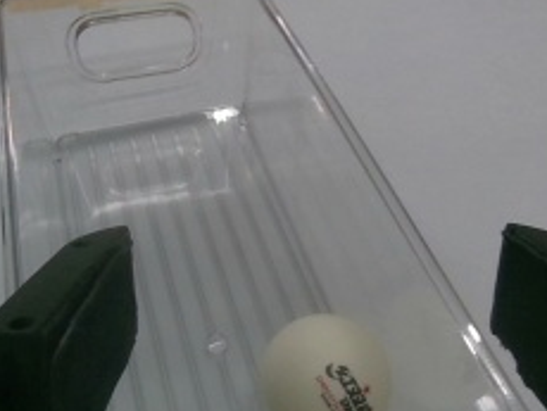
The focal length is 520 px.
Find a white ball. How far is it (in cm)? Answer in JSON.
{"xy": [324, 364], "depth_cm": 14.4}
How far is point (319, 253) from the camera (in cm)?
21.7
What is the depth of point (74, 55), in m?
0.219
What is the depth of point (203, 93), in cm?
26.8
